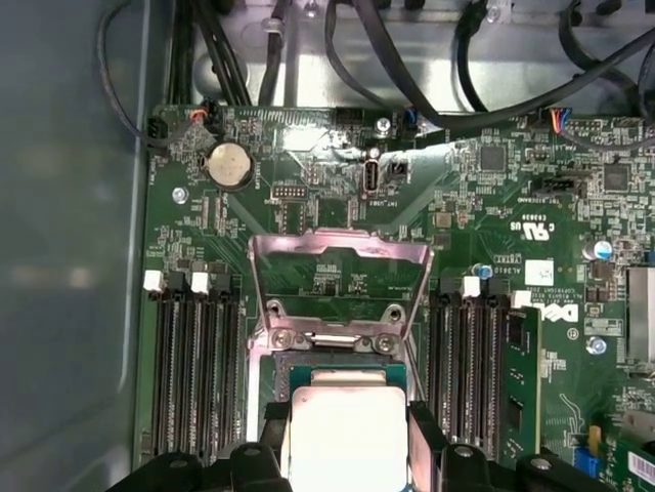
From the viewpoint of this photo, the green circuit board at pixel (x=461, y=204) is 7.4 in away.
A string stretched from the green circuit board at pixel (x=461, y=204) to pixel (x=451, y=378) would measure 3.1 in.
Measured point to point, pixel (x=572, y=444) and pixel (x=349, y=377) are 4.5 in apart.
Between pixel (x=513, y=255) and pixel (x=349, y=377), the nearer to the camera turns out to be pixel (x=349, y=377).
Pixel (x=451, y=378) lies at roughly 7.2 in from the camera.
